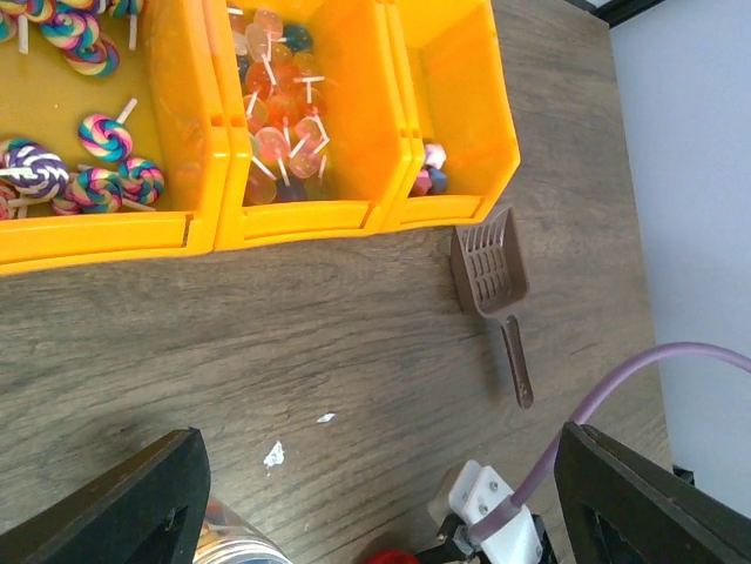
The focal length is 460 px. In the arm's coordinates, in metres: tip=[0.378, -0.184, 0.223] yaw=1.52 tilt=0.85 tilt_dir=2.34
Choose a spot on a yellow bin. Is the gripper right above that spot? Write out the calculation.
Yellow bin: pixel (178, 128)
Spot straight below the gripper: (155, 392)
Offset right in the picture: about -0.006 m, ignoring height (the point only appears right of the landing spot because of the viewpoint)
Offset up in the picture: about 0.141 m
Picture right, in the arm's axes = (cos(yaw), sin(yaw)) = (cos(1.52), sin(1.52)) = (0.051, 0.999)
Picture up, in the arm's axes = (-sin(yaw), cos(yaw)) = (-0.999, 0.051)
Move = offset right * picture right + offset up * picture up = -0.006 * (0.051, 0.999) + 0.141 * (-0.999, 0.051) = (-0.141, 0.001) m
New position = tip + move = (0.378, -0.184) + (-0.141, 0.001) = (0.237, -0.183) m
Length of the move = sqrt((-0.141)^2 + 0.001^2) = 0.141 m
Lined up (within 0.02 m)? 0.141 >= 0.02, so no
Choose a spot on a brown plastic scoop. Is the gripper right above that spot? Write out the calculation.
Brown plastic scoop: pixel (488, 270)
Spot straight below the gripper: (155, 392)
Offset right in the picture: about 0.298 m
Offset up in the picture: about 0.102 m
Picture right, in the arm's axes = (cos(yaw), sin(yaw)) = (cos(1.52), sin(1.52)) = (0.051, 0.999)
Picture up, in the arm's axes = (-sin(yaw), cos(yaw)) = (-0.999, 0.051)
Move = offset right * picture right + offset up * picture up = 0.298 * (0.051, 0.999) + 0.102 * (-0.999, 0.051) = (-0.087, 0.303) m
New position = tip + move = (0.378, -0.184) + (-0.087, 0.303) = (0.291, 0.119) m
Length of the move = sqrt((-0.087)^2 + 0.303^2) = 0.315 m
Lined up (within 0.02 m)? 0.315 >= 0.02, so no
